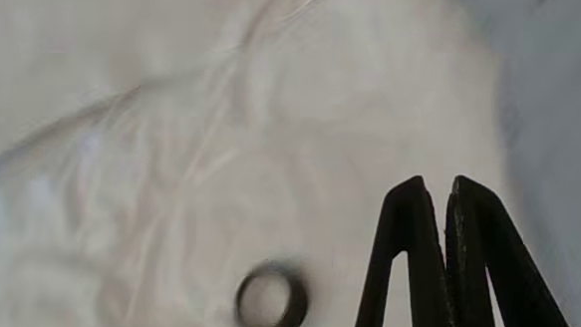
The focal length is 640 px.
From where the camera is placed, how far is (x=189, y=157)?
0.617m

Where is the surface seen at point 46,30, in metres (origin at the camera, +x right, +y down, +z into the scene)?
(-0.224, -0.122, 0.658)

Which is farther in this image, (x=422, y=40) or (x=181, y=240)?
(x=181, y=240)

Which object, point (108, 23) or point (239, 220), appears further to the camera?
point (108, 23)

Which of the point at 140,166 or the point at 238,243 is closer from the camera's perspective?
the point at 238,243

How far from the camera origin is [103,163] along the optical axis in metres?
0.671

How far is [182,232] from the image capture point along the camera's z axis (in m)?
0.573

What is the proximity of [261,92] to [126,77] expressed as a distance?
0.152 meters

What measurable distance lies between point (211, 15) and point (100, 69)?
12.2 centimetres

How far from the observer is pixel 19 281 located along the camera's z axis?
0.650 meters

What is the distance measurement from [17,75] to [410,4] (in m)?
0.415

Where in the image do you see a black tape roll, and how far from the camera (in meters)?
(271, 299), 0.473 meters

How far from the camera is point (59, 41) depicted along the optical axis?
66.2 cm

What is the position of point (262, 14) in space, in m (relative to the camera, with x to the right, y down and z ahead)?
(-0.024, -0.143, 0.651)

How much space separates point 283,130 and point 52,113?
0.259 meters

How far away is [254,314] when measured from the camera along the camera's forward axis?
476 millimetres

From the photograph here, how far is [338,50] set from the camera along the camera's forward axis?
0.585 m

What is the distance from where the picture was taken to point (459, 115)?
39.2cm
